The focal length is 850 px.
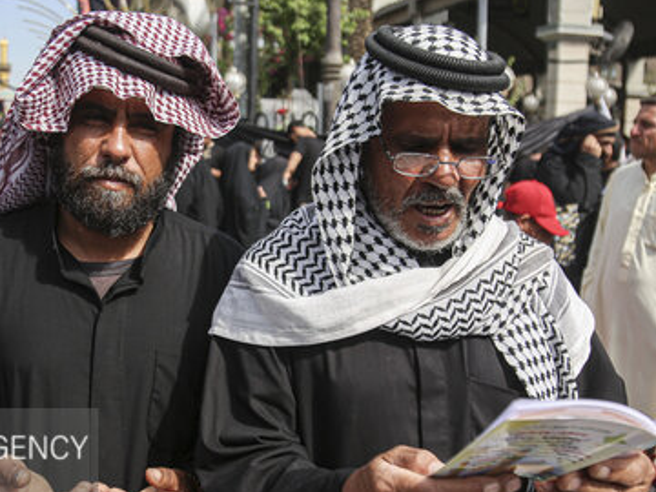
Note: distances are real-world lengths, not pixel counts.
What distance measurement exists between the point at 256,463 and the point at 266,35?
20163 mm

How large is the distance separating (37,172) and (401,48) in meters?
0.91

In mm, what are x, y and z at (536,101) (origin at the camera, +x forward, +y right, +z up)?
(16023, 3835, 2681)

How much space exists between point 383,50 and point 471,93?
0.62 ft

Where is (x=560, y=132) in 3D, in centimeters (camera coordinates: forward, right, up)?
(681, 181, 89)

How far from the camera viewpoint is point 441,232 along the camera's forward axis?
165 cm

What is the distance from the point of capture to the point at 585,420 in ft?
3.48

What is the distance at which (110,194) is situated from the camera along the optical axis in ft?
5.73

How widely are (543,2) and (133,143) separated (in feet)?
71.1

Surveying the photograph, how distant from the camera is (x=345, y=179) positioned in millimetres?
1667

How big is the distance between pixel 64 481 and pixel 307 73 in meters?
21.3

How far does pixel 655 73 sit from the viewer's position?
3716cm

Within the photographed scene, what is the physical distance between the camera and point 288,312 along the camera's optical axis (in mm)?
1527

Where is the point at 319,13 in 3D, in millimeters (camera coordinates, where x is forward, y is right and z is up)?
(20311, -206, 5566)

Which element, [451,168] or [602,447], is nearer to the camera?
[602,447]

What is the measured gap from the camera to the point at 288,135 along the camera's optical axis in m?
9.06

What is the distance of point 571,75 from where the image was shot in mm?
13740

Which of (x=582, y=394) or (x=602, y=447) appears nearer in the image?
(x=602, y=447)

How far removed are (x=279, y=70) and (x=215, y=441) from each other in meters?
21.0

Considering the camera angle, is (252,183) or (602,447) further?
(252,183)

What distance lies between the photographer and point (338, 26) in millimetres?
12554

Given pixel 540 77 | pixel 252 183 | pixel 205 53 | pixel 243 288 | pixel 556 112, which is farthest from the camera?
pixel 540 77

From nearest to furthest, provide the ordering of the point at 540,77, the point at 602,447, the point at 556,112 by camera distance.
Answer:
the point at 602,447, the point at 556,112, the point at 540,77
